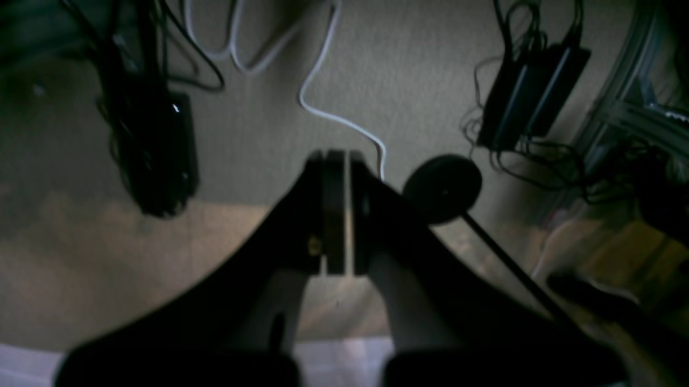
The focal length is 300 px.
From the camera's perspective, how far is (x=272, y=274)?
62 mm

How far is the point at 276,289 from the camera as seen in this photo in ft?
0.210
